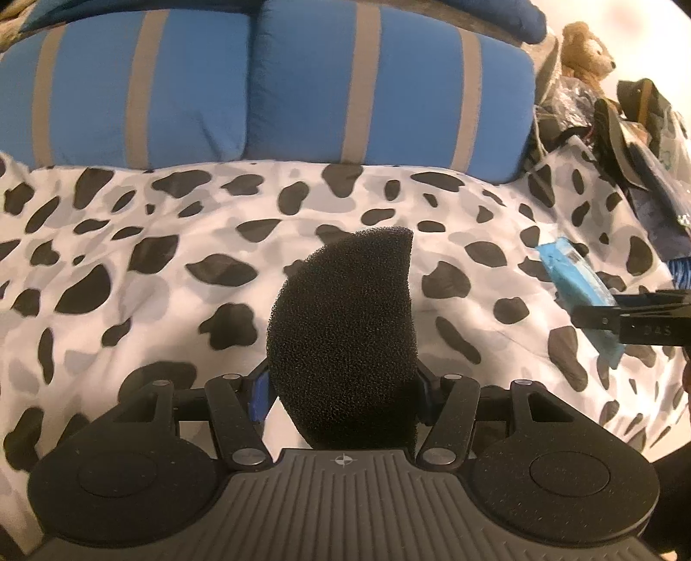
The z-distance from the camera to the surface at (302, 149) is 0.54 meters.
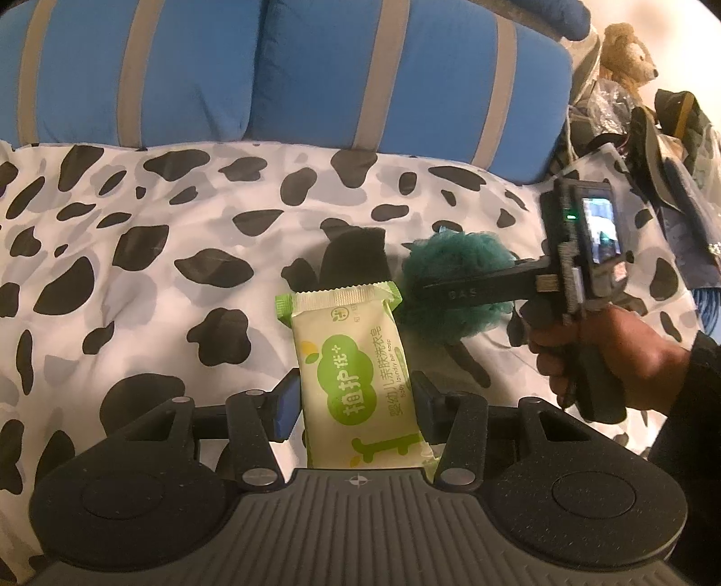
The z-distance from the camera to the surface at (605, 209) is 0.19 meters.
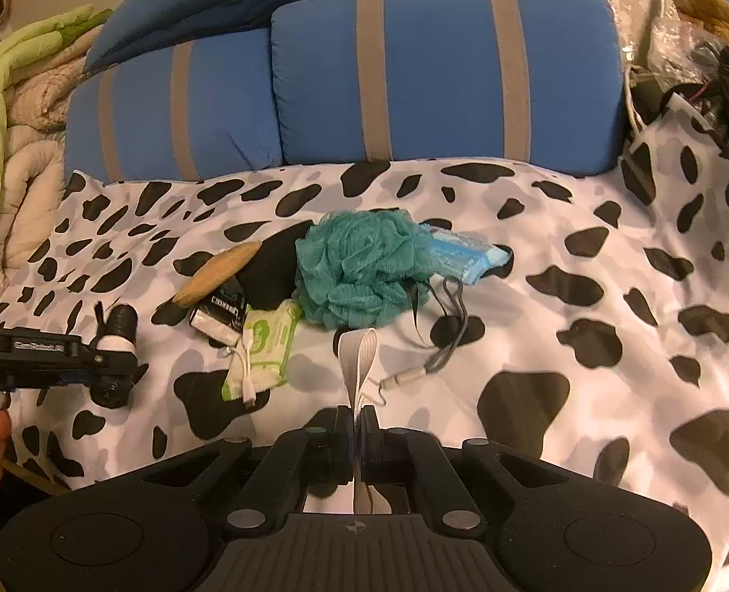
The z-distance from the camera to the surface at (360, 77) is 0.51 meters.
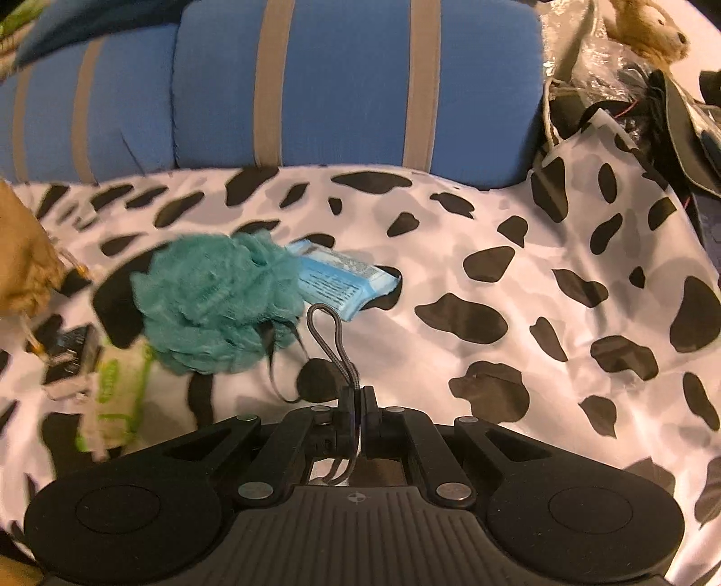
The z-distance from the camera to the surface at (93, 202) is 0.45 meters.
